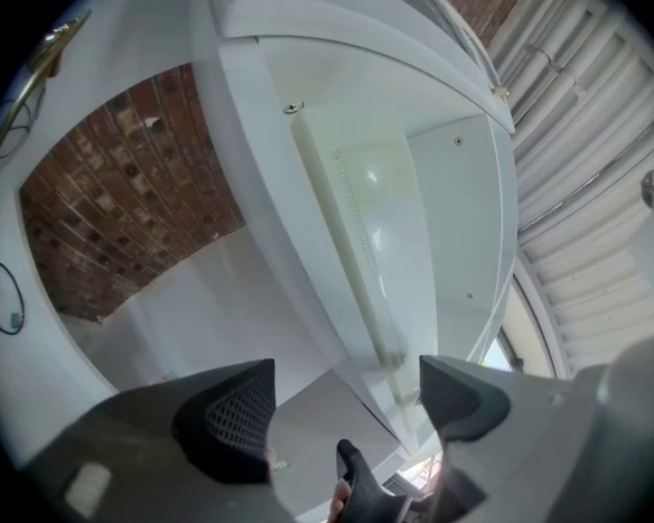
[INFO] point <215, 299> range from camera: 59 cm
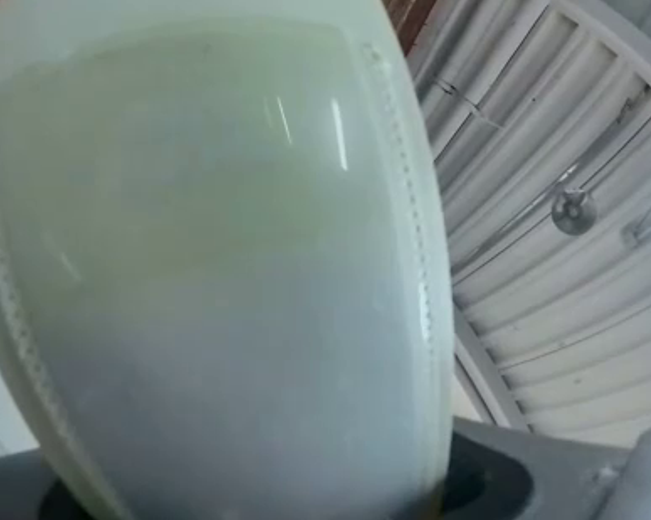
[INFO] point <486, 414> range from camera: 148 cm
